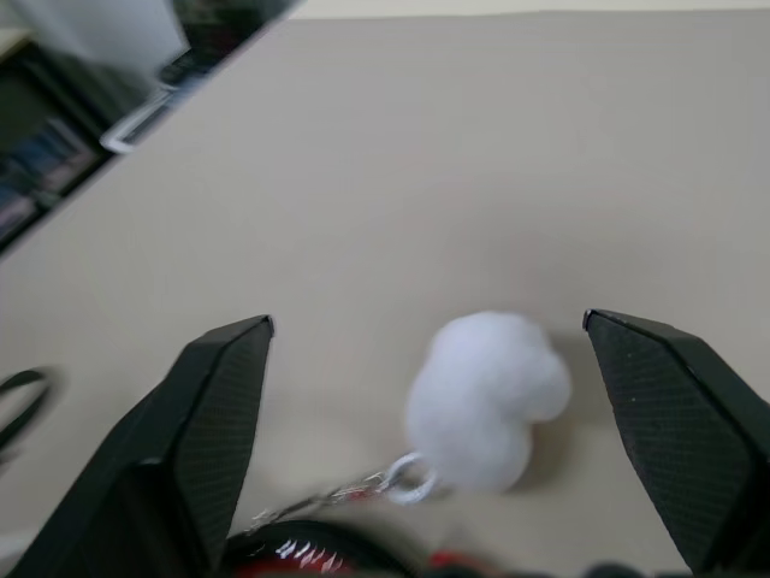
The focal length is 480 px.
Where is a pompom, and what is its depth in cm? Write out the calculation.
Location: (486, 397)
Edge pixels: (474, 490), (501, 312)
Size in the image = sqrt((501 - 474)^2 + (490 - 312)^2) = 180 px
Physical size: about 6.2 cm
Depth = focal length * physical size / size in the image = 480 * 6.2 / 180 = 16.5 cm
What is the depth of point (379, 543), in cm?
17.4
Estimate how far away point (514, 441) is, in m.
0.155
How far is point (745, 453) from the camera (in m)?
0.061
